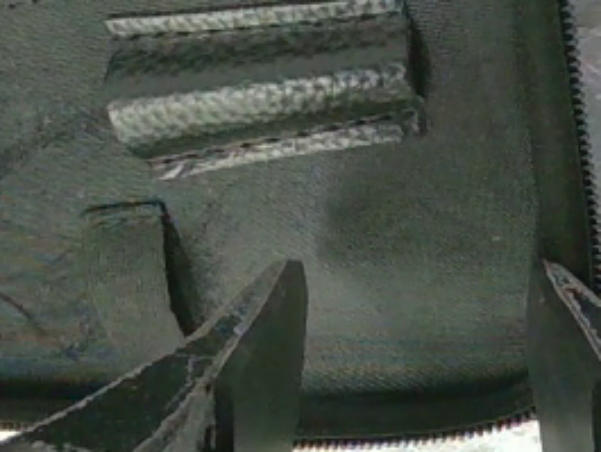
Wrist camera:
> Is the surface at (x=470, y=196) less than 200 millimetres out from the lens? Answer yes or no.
yes
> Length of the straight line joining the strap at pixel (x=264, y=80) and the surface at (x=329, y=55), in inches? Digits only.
0.5
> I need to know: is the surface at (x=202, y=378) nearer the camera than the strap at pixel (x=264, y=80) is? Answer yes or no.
yes
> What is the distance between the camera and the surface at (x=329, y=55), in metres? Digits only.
0.139
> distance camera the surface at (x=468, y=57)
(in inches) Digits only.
5.3
